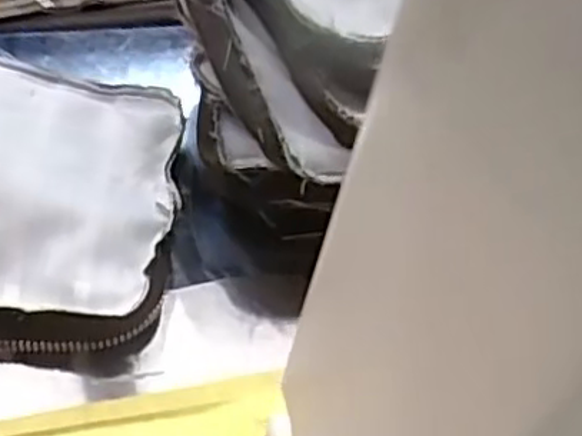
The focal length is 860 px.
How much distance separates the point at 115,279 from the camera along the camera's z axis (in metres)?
0.302

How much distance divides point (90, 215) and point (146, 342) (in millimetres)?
51

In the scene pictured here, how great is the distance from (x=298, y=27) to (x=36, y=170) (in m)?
0.115

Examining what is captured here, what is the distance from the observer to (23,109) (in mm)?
352

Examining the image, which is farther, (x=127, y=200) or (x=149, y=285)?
(x=127, y=200)

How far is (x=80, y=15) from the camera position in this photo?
1.465 feet

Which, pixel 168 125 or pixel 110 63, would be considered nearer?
pixel 168 125

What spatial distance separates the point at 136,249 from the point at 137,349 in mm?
36

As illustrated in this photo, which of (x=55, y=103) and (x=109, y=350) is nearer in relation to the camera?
(x=109, y=350)

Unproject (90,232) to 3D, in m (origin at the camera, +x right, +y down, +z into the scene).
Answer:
(-0.073, 0.005, 0.310)

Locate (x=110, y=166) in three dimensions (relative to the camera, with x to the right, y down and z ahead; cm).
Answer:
(-7.2, -2.1, 34.1)

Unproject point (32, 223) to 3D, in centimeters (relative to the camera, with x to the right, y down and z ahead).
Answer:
(-9.5, 0.2, 31.0)

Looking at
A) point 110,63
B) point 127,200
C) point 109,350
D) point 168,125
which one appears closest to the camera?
point 109,350

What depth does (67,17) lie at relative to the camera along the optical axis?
44.3 cm

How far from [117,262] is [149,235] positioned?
0.016 m

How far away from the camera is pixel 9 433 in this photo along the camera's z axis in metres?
0.275

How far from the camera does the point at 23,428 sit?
277 millimetres

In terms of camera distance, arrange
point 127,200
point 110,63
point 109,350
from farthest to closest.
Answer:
point 110,63
point 127,200
point 109,350

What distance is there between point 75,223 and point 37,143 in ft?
0.157

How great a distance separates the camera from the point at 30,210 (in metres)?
0.313

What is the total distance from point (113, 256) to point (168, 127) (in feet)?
0.249

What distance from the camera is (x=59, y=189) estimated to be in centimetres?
32.5

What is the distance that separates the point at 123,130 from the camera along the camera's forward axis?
1.174 feet
